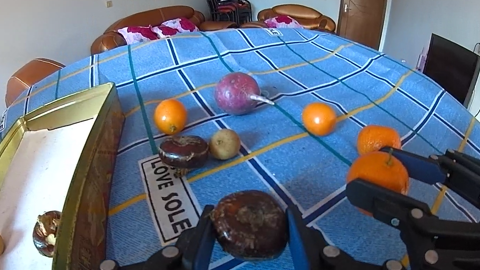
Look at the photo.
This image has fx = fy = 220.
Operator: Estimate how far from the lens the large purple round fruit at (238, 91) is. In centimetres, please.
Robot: 22.0
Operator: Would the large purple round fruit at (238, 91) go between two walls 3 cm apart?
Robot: no
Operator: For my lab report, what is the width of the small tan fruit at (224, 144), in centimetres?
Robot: 2.7
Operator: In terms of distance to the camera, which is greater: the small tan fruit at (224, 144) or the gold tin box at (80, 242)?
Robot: small tan fruit
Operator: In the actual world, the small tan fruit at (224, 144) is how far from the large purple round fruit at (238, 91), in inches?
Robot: 2.8
